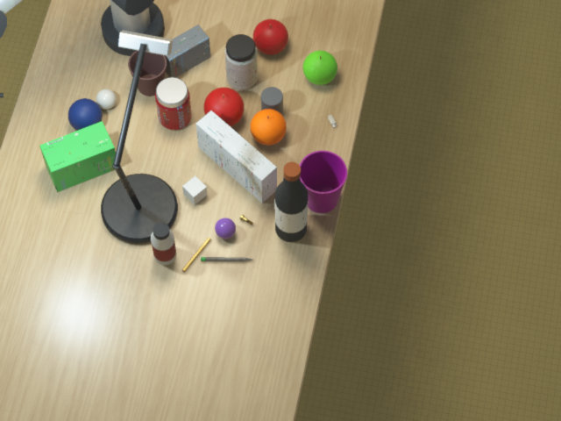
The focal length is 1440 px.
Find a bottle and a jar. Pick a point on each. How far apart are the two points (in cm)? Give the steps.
Bottle: pixel (163, 244), depth: about 262.5 cm
Jar: pixel (241, 61), depth: about 277.9 cm
Difference in the image plane: about 37.4 cm
Depth difference = 277.9 - 262.5 = 15.4 cm
Straight-line distance = sqrt(difference in the image plane^2 + depth difference^2) = sqrt(37.4^2 + 15.4^2) = 40.4 cm
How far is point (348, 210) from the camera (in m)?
3.563
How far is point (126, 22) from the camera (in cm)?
284.5
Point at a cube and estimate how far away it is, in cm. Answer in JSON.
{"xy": [195, 190], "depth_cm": 273.1}
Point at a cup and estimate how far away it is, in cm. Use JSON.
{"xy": [149, 72], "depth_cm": 287.9}
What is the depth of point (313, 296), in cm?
266.7
